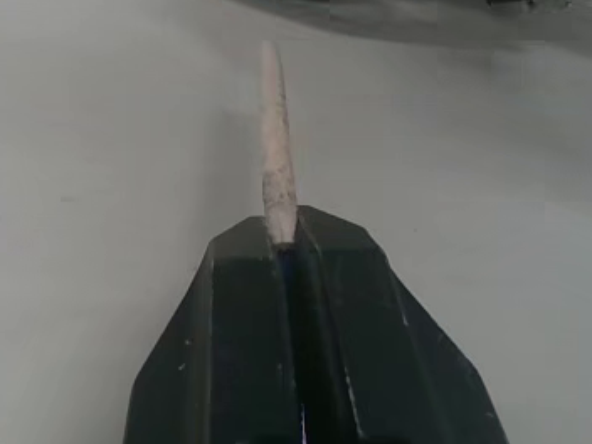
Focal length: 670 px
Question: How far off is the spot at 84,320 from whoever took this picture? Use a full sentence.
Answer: In this image, the depth of the spot at 84,320 is roughly 11.1 cm.

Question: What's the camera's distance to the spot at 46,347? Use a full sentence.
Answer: Along the camera's viewing axis, the spot at 46,347 is 10.7 cm out.

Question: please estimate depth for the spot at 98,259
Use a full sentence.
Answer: The spot at 98,259 lies at roughly 11.7 cm from the camera.

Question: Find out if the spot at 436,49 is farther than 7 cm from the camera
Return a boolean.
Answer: True

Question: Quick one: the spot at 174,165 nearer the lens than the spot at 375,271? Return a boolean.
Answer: False

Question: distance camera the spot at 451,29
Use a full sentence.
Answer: Looking through the camera, the spot at 451,29 is about 17.8 cm away.

